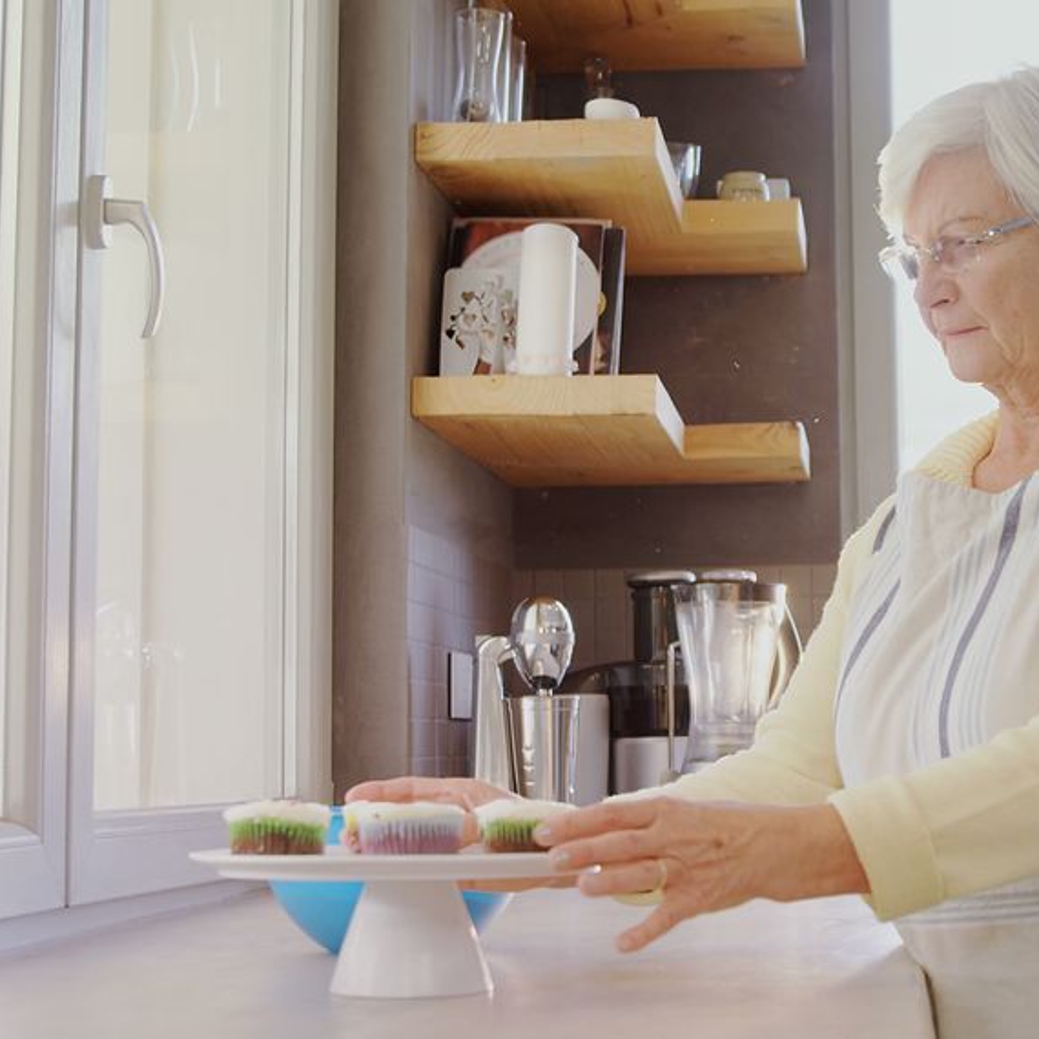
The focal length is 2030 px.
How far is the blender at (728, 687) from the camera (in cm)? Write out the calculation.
Edge pixels: (700, 577), (712, 763)
Physical size: about 24.2 cm
Size in pixels = sqrt((712 - 700)^2 + (763 - 577)^2) = 186 px
Distance from the camera = focal length * physical size / size in pixels = 2030 * 24.2 / 186 = 264.1 cm
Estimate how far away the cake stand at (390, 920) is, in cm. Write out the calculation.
Edge pixels: (193, 860), (558, 872)
Physical size: about 21.5 cm
Size in pixels = sqrt((558 - 193)^2 + (872 - 860)^2) = 365 px
Distance from the camera = focal length * physical size / size in pixels = 2030 * 21.5 / 365 = 119.6 cm
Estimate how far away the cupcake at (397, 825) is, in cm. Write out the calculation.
Edge pixels: (345, 828), (465, 828)
Physical size: about 6.9 cm
Size in pixels = 465 - 345 = 120 px
Distance from the camera = focal length * physical size / size in pixels = 2030 * 6.9 / 120 = 116.7 cm
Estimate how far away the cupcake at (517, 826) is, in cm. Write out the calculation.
Edge pixels: (476, 810), (572, 809)
Physical size: about 5.5 cm
Size in pixels = sqrt((572 - 476)^2 + (810 - 809)^2) = 96 px
Distance from the camera = focal length * physical size / size in pixels = 2030 * 5.5 / 96 = 116.3 cm
